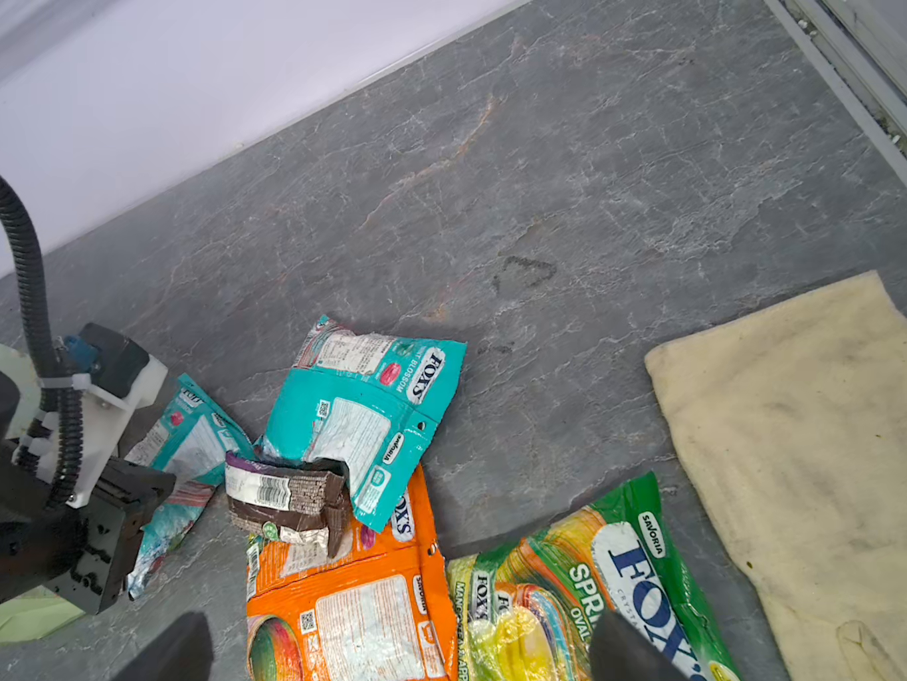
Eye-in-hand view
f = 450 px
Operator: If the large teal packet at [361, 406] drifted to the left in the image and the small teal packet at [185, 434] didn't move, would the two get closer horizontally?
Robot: Yes.
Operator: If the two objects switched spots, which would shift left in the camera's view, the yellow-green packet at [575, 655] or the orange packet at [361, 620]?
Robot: The yellow-green packet.
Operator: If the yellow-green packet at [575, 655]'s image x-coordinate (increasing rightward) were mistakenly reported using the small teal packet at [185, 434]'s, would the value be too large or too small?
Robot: Too small.
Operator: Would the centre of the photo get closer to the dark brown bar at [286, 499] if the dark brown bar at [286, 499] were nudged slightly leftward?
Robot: No.
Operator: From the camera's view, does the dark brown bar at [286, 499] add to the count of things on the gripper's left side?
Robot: Yes.
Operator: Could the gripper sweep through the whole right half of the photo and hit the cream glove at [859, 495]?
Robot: Yes.
